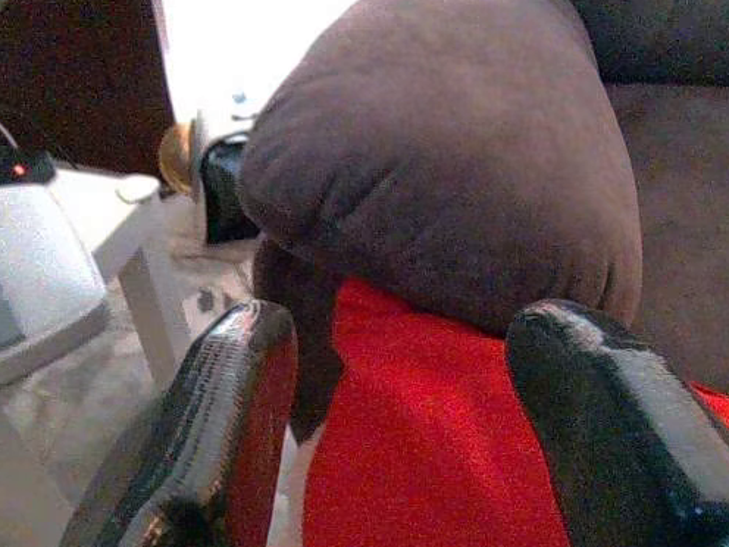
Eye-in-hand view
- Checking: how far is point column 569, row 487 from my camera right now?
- 8.5 cm.
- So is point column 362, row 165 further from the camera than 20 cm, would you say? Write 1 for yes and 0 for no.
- 1
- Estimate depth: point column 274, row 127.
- 34.5 cm.
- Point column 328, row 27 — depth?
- 43.6 cm.
